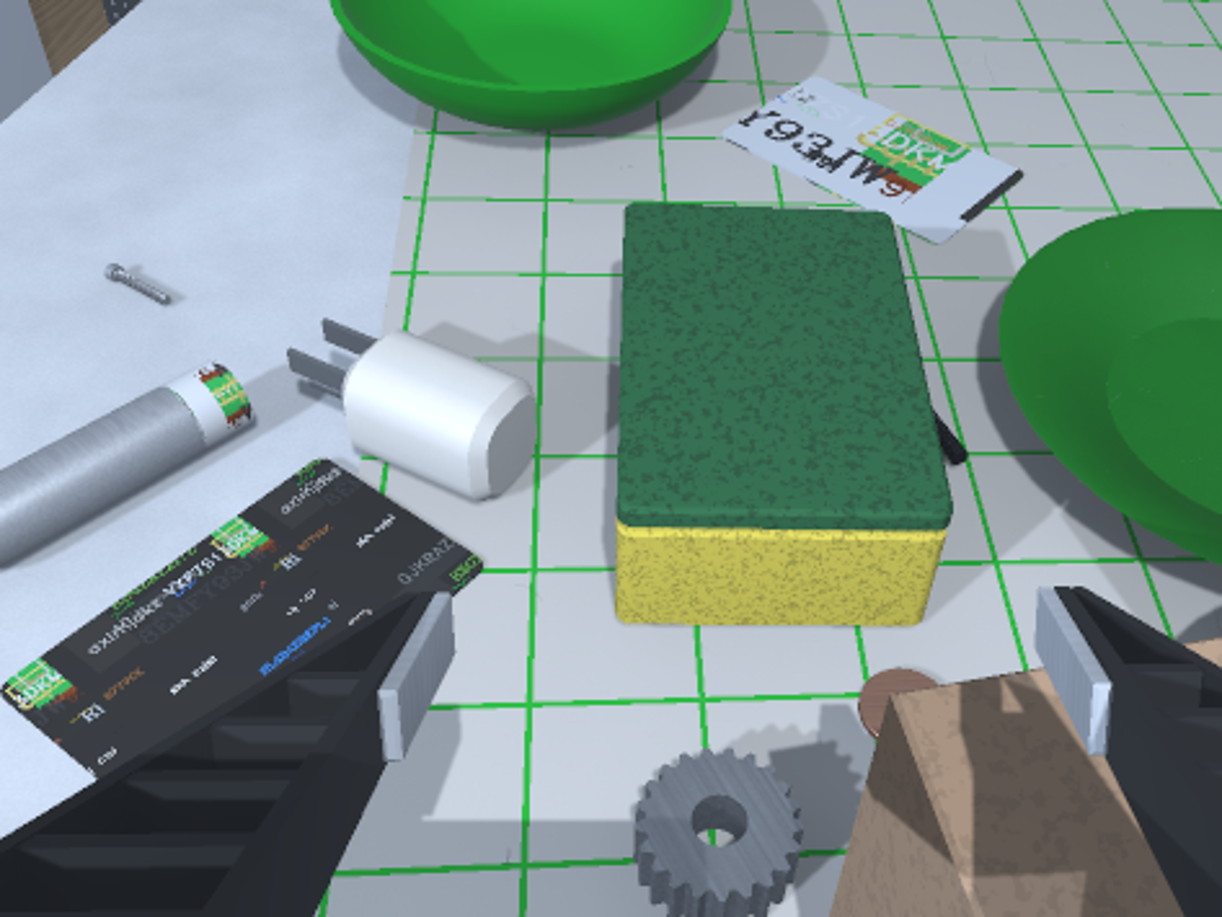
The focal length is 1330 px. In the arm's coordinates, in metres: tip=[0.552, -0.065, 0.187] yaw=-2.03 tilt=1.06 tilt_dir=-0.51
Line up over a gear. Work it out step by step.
Gear: pixel (727, 809)
Going straight down, the gripper lands: below the image
Error right in the image ~ 0.005 m
Error up in the image ~ 0.035 m
Image right, in the arm's axes = (cos(yaw), sin(yaw)) = (cos(-2.03), sin(-2.03)) = (-0.443, -0.896)
Image up, in the arm's axes = (-sin(yaw), cos(yaw)) = (0.896, -0.443)
Move = error right * image right + error up * image up = 0.005 * (-0.443, -0.896) + 0.035 * (0.896, -0.443) = (0.029, -0.020) m
New position = tip + move = (0.552, -0.065) + (0.029, -0.020) = (0.581, -0.085) m
Length of the move = sqrt(0.029**2 + (-0.020)**2) = 0.035 m
Lined up before moving (within 0.02 m)? 0.035 >= 0.02, so no
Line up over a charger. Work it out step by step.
Charger: pixel (430, 409)
Going straight down, the gripper lands: below the image
Error right in the image ~ -0.063 m
Error up in the image ~ 0.122 m
Image right, in the arm's axes = (cos(yaw), sin(yaw)) = (cos(-2.03), sin(-2.03)) = (-0.443, -0.896)
Image up, in the arm's axes = (-sin(yaw), cos(yaw)) = (0.896, -0.443)
Move = error right * image right + error up * image up = -0.063 * (-0.443, -0.896) + 0.122 * (0.896, -0.443) = (0.137, 0.002) m
New position = tip + move = (0.552, -0.065) + (0.137, 0.002) = (0.689, -0.063) m
Length of the move = sqrt(0.137**2 + 0.002**2) = 0.137 m
Lined up before moving (within 0.02 m)? 0.137 >= 0.02, so no
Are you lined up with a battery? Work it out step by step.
Battery: pixel (96, 463)
Going straight down, the gripper lands: below the image
Error right in the image ~ -0.135 m
Error up in the image ~ 0.112 m
Image right, in the arm's axes = (cos(yaw), sin(yaw)) = (cos(-2.03), sin(-2.03)) = (-0.443, -0.896)
Image up, in the arm's axes = (-sin(yaw), cos(yaw)) = (0.896, -0.443)
Move = error right * image right + error up * image up = -0.135 * (-0.443, -0.896) + 0.112 * (0.896, -0.443) = (0.160, 0.071) m
New position = tip + move = (0.552, -0.065) + (0.160, 0.071) = (0.712, 0.006) m
Length of the move = sqrt(0.160**2 + 0.071**2) = 0.175 m
Lined up (within 0.02 m)? 0.175 >= 0.02, so no
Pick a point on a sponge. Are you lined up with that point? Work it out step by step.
Sponge: pixel (773, 422)
Going straight down, the gripper lands: below the image
Error right in the image ~ 0.013 m
Error up in the image ~ 0.110 m
Image right, in the arm's axes = (cos(yaw), sin(yaw)) = (cos(-2.03), sin(-2.03)) = (-0.443, -0.896)
Image up, in the arm's axes = (-sin(yaw), cos(yaw)) = (0.896, -0.443)
Move = error right * image right + error up * image up = 0.013 * (-0.443, -0.896) + 0.110 * (0.896, -0.443) = (0.093, -0.060) m
New position = tip + move = (0.552, -0.065) + (0.093, -0.060) = (0.645, -0.125) m
Length of the move = sqrt(0.093**2 + (-0.060)**2) = 0.111 m
Lined up (within 0.02 m)? 0.111 >= 0.02, so no
